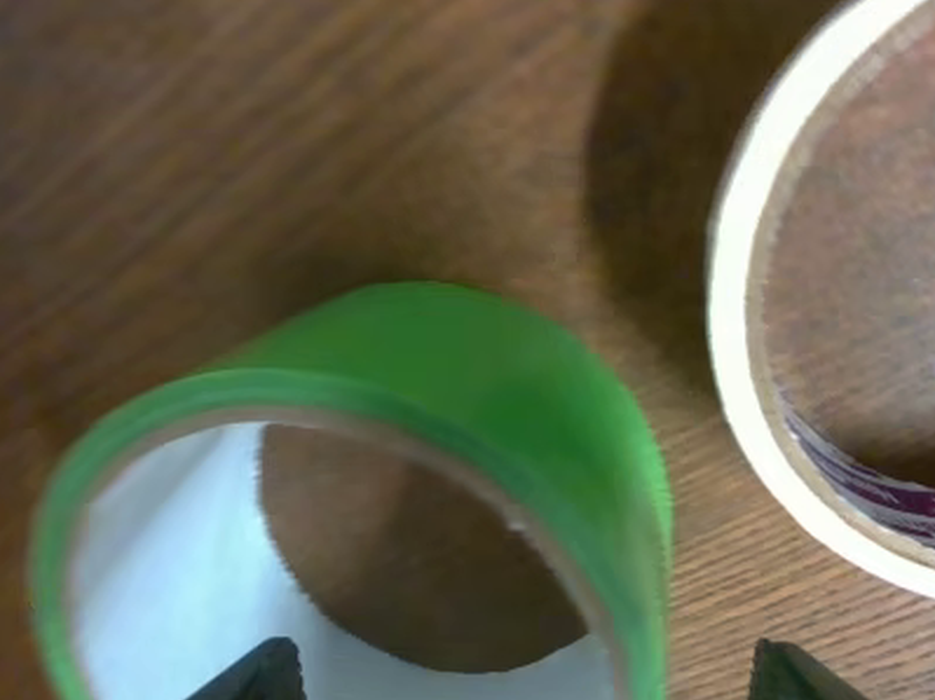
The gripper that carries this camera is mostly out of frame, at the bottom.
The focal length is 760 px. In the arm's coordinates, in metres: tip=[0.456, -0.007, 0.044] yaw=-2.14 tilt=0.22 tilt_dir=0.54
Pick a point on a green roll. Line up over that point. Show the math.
Green roll: pixel (422, 368)
Where the gripper would land: (587, 493)
Offset right in the picture ≈ -0.016 m
Offset up in the picture ≈ 0.036 m
Picture right, in the arm's axes = (cos(yaw), sin(yaw)) = (cos(-2.14), sin(-2.14)) = (-0.539, -0.842)
Picture up, in the arm's axes = (-sin(yaw), cos(yaw)) = (0.842, -0.539)
Move = offset right × picture right + offset up × picture up = -0.016 × (-0.539, -0.842) + 0.036 × (0.842, -0.539) = (0.039, -0.006) m
Target = tip + move = (0.456, -0.007) + (0.039, -0.006) = (0.495, -0.013) m
Length of the move = √(0.039² + (-0.006)²) = 0.039 m
Already lined up (within 0.02 m)? 0.039 ≥ 0.02, so no
